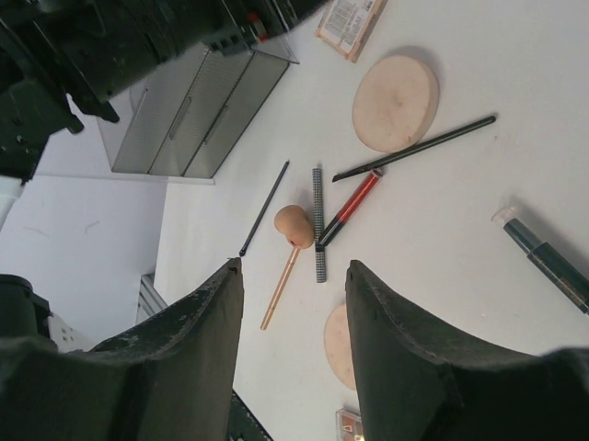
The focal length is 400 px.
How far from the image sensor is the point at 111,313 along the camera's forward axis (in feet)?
2.919

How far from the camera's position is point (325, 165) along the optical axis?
44.9 centimetres

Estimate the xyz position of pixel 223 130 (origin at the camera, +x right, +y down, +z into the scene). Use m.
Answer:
(-0.098, -0.125, 0.549)

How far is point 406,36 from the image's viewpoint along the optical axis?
0.367 m

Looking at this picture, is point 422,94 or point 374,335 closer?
point 374,335

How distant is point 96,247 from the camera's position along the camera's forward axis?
32.26 inches

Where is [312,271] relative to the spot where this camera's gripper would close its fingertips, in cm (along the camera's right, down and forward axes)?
(2.1, 4.3, 31.4)

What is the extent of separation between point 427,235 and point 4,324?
39.6cm

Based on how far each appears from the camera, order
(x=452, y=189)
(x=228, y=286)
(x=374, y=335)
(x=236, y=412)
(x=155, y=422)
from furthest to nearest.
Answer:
1. (x=236, y=412)
2. (x=452, y=189)
3. (x=228, y=286)
4. (x=374, y=335)
5. (x=155, y=422)

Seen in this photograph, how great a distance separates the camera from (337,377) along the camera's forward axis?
0.416 m

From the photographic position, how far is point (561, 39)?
0.885 ft

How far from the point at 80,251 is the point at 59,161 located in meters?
0.187

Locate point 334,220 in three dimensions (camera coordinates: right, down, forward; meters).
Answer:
(0.043, -0.001, 0.424)

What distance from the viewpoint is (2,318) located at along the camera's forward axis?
370 millimetres

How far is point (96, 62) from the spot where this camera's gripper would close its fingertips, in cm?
20.4

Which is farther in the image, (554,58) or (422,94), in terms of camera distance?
(422,94)

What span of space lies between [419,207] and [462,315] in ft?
0.326

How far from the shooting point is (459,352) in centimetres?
6.7

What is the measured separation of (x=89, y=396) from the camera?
4.5 cm

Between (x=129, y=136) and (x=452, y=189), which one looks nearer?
(x=452, y=189)

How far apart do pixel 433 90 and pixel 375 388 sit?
0.989 ft

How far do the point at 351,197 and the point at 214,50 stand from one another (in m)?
0.188

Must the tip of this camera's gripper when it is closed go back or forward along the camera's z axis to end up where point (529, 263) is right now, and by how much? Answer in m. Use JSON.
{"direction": "forward", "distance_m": 0.135}

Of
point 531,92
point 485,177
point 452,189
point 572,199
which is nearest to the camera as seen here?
point 572,199

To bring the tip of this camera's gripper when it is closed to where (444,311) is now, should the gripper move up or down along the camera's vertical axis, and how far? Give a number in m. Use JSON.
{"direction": "down", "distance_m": 0.061}

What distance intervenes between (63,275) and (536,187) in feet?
2.727

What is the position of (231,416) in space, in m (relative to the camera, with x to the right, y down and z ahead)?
(-0.094, 0.295, 0.593)
